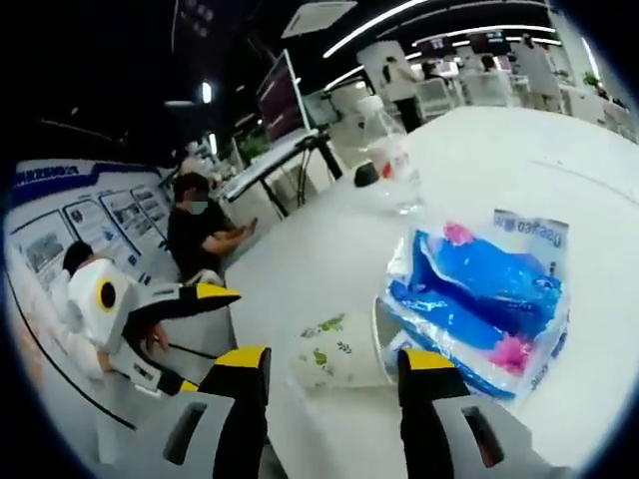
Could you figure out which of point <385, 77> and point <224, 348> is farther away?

point <385, 77>

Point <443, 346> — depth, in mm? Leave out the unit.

112

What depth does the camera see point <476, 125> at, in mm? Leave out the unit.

461

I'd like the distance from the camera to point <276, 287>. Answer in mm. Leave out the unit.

323

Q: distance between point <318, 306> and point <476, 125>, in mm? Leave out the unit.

696

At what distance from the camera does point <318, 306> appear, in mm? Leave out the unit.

251

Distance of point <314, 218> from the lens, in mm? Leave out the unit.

444

